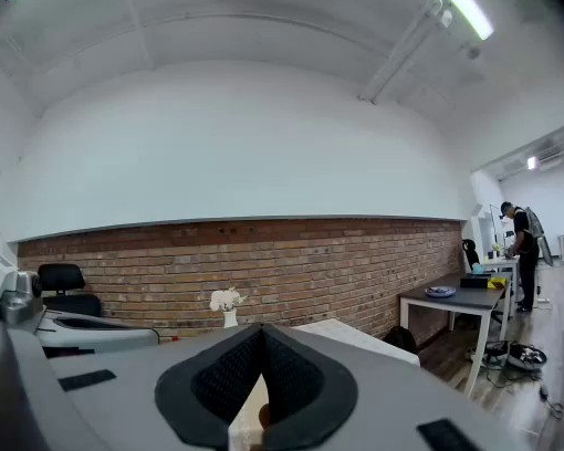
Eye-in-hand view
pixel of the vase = column 229, row 314
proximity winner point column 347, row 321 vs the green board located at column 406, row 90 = Not found.
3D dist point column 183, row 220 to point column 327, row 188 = 38.4 inches.
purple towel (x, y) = Purple towel not found.
